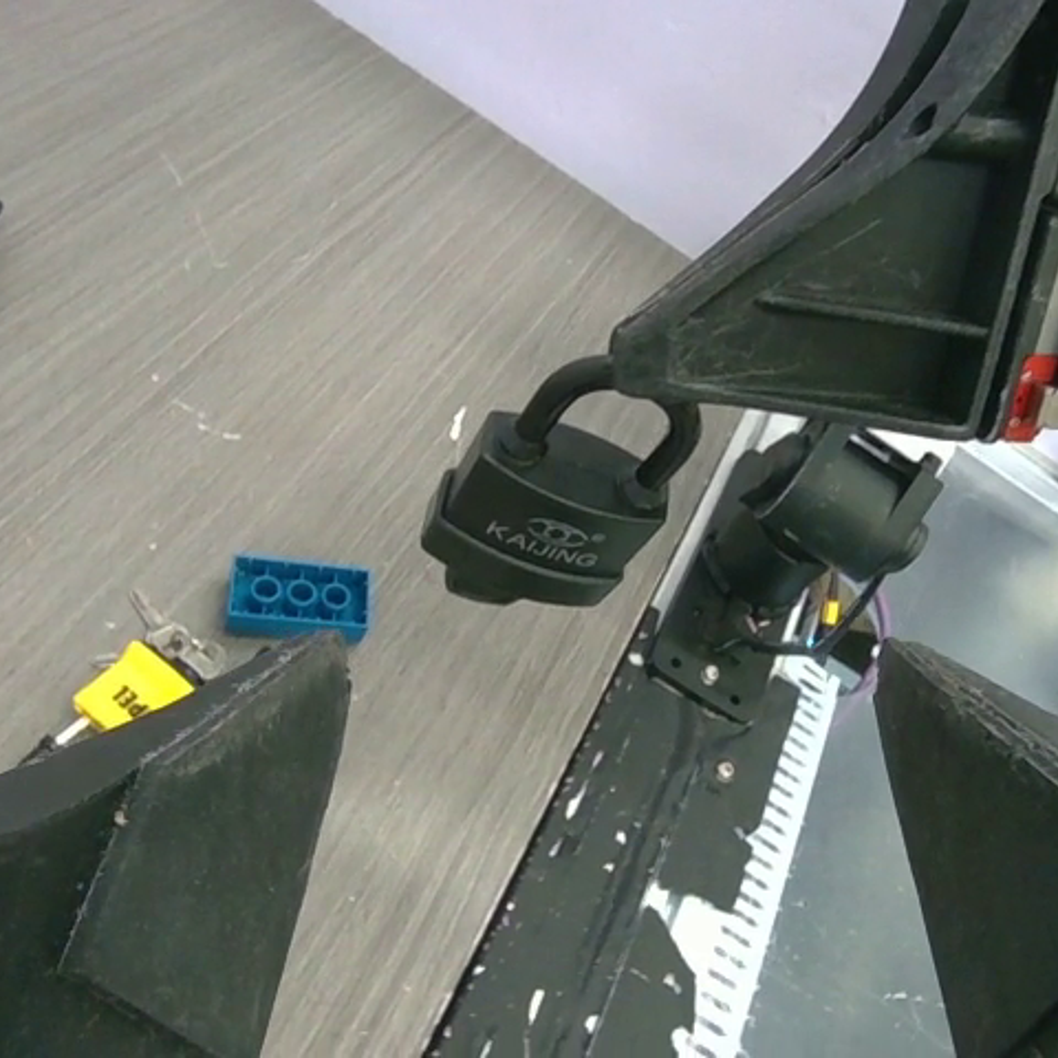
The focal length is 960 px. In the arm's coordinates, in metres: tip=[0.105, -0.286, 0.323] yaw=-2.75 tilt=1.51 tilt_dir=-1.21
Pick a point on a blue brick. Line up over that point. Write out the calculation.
Blue brick: pixel (292, 596)
Going straight down, the gripper lands at: (305, 999)
Gap right in the image ≈ -0.041 m
Gap up in the image ≈ 0.166 m
Image right, in the arm's axes = (cos(yaw), sin(yaw)) = (cos(-2.75), sin(-2.75)) = (-0.924, -0.382)
Image up, in the arm's axes = (-sin(yaw), cos(yaw)) = (0.382, -0.924)
Move = gap right × image right + gap up × image up = -0.041 × (-0.924, -0.382) + 0.166 × (0.382, -0.924) = (0.101, -0.138) m
Goal = tip + move = (0.105, -0.286) + (0.101, -0.138) = (0.206, -0.424) m
Distance to move = √(0.101² + (-0.138)²) = 0.171 m
Lined up before moving (within 0.02 m)? 0.171 ≥ 0.02, so no
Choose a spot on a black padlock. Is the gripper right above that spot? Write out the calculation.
Black padlock: pixel (545, 516)
Going straight down, the gripper lands at: (305, 999)
Gap right in the image ≈ 0.011 m
Gap up in the image ≈ 0.077 m
Image right, in the arm's axes = (cos(yaw), sin(yaw)) = (cos(-2.75), sin(-2.75)) = (-0.924, -0.382)
Image up, in the arm's axes = (-sin(yaw), cos(yaw)) = (0.382, -0.924)
Move = gap right × image right + gap up × image up = 0.011 × (-0.924, -0.382) + 0.077 × (0.382, -0.924) = (0.019, -0.075) m
Goal = tip + move = (0.105, -0.286) + (0.019, -0.075) = (0.124, -0.361) m
Distance to move = √(0.019² + (-0.075)²) = 0.077 m
Lined up (within 0.02 m)? 0.077 ≥ 0.02, so no
